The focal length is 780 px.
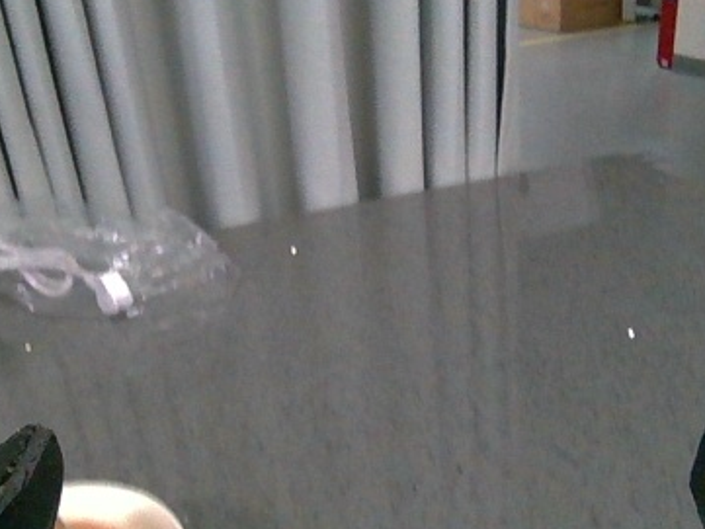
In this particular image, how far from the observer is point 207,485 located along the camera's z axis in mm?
402

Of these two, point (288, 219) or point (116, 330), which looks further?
point (288, 219)

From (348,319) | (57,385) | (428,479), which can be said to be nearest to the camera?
(428,479)

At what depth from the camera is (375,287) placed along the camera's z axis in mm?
602

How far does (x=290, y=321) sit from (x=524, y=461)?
0.707 feet

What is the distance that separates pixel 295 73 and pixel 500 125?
0.221 m

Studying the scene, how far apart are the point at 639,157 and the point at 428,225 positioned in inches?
10.50

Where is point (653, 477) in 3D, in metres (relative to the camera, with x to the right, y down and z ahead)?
(0.146, 0.104, 0.387)

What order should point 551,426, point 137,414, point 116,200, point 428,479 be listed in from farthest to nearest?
point 116,200 > point 137,414 > point 551,426 > point 428,479

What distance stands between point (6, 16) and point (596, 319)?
1.671 feet

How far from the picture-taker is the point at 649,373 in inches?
18.50

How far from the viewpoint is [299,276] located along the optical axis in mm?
633

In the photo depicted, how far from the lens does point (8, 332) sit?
57.7cm

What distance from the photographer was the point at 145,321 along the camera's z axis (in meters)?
0.579

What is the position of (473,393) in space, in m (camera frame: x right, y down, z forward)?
(0.071, 0.076, 0.462)

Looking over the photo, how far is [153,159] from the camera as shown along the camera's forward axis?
2.295ft

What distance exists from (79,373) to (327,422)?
186 millimetres

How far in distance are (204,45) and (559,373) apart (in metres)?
0.416

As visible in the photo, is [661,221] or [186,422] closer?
[186,422]

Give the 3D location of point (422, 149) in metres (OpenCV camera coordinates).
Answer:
(0.070, -0.116, 0.793)

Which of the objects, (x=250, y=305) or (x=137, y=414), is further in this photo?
(x=250, y=305)

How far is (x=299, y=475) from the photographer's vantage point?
0.405 meters

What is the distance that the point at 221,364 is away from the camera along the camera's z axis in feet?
1.686
